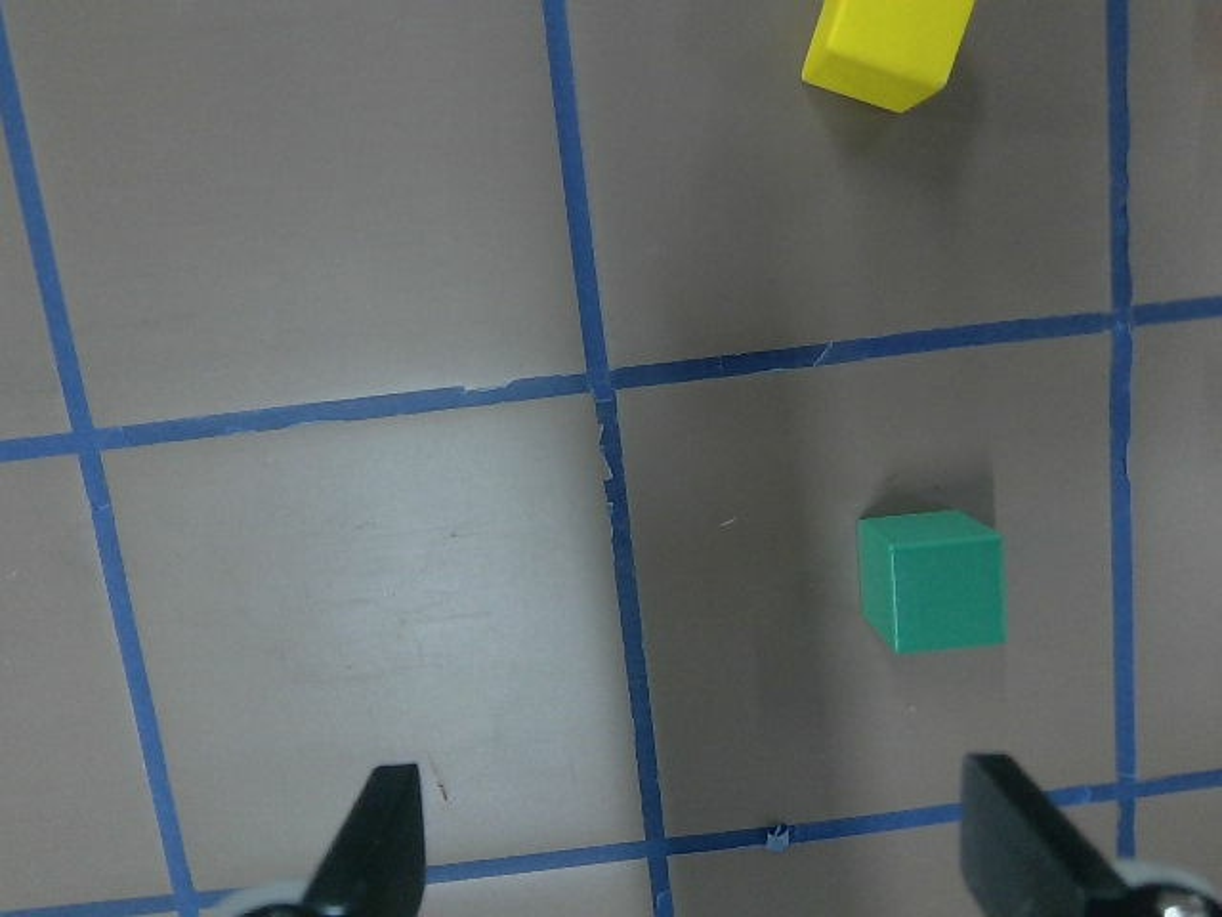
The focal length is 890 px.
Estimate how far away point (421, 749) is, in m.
0.440
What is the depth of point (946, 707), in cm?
44.2
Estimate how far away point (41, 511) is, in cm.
41.5
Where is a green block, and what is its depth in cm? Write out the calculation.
Location: (930, 564)
Endpoints: (862, 588), (1003, 575)
Apparent span = √((1003 − 862)² + (588 − 575)²) = 142 px
Actual span ≈ 6.2 cm
Depth = focal length × actual span ÷ apparent span = 890 × 6.2 ÷ 142 = 38.9 cm
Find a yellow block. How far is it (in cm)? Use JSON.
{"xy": [881, 52], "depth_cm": 34.0}
